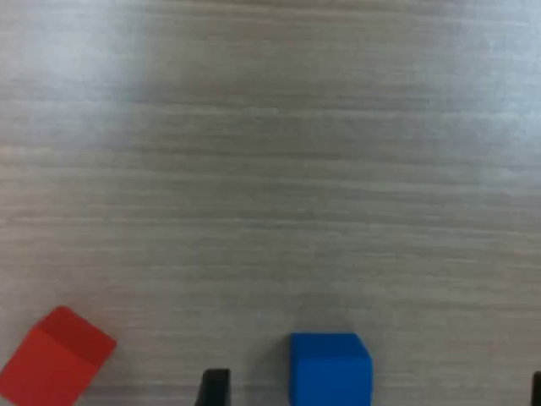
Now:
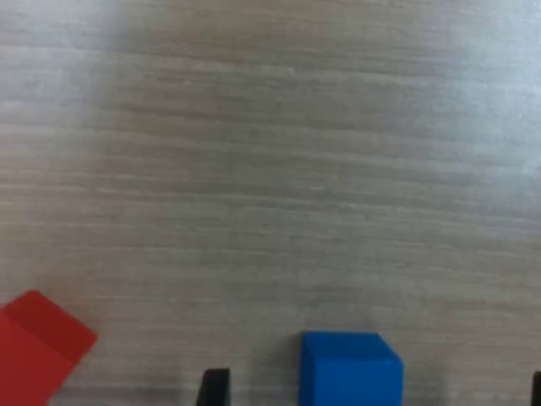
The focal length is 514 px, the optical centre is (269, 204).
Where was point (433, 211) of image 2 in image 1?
[401, 226]
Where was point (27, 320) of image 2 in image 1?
[59, 332]
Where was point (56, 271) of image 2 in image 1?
[80, 288]
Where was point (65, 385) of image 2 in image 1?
[89, 386]
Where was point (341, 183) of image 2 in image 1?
[321, 205]
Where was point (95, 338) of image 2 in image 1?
[114, 345]
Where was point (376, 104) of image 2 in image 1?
[348, 136]
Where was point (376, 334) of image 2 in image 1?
[353, 334]
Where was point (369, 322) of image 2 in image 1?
[349, 324]
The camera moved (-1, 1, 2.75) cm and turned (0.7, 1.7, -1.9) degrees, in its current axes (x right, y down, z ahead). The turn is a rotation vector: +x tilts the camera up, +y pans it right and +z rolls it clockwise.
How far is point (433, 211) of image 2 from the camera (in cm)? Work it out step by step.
Match in image 1: (401, 226)
Lens distortion: small
With the camera's turn undone = (401, 226) rotated by (-0.7, -1.7, 1.9) degrees = (384, 236)
Disparity in x = 384 - 433 = -49 px
Pixels from centre = 384 - 269 = 115 px
Depth = (focal length * move right - pixels from centre * move ahead) / disparity = (514 * (-1) - 115 * 2.75) / (-49) = (-514 - 316.25) / (-49) = -830.25 / (-49) = 16.9 cm
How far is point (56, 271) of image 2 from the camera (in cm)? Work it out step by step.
Match in image 1: (80, 288)
Lens distortion: small
With the camera's turn undone = (80, 288) rotated by (-0.7, -1.7, 1.9) degrees = (59, 289)
Disparity in y = 289 - 271 = 18 px
Pixels from centre = 289 - 204 = 85 px
Depth = (focal length * move down - pixels from centre * move ahead) / disparity = (514 * 1 - 85 * 2.75) / 18 = (514 - 233.75) / 18 = 280.25 / 18 = 15.6 cm
